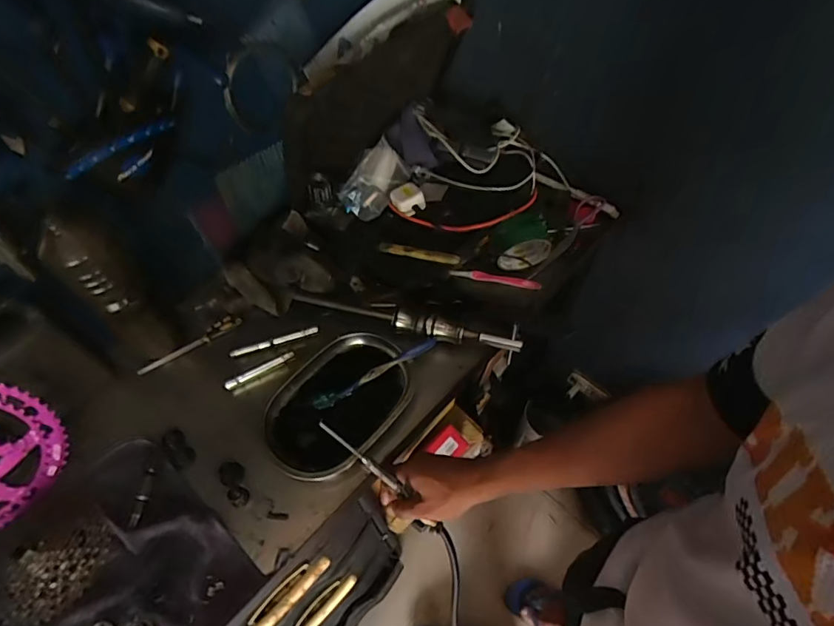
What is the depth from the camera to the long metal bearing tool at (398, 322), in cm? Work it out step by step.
Edges: (305, 292), (517, 352)
Physical size across the view: about 31.8 cm
Size in the image = sqrt((517 - 305)^2 + (352 - 292)^2) = 220 px
Focal length: about 480 px
Depth = focal length * physical size / size in the image = 480 * 31.8 / 220 = 69.4 cm
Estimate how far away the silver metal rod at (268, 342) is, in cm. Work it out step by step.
Edges: (228, 356), (318, 329)
Physical size across the view: about 13.9 cm
Size in the image = sqrt((318 - 228)^2 + (356 - 329)^2) = 94 px
Depth = focal length * physical size / size in the image = 480 * 13.9 / 94 = 71.0 cm
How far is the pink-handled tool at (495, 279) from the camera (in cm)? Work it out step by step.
Edges: (450, 271), (542, 286)
Physical size across the view: about 14.8 cm
Size in the image = sqrt((542 - 450)^2 + (286 - 271)^2) = 93 px
Depth = focal length * physical size / size in the image = 480 * 14.8 / 93 = 76.4 cm
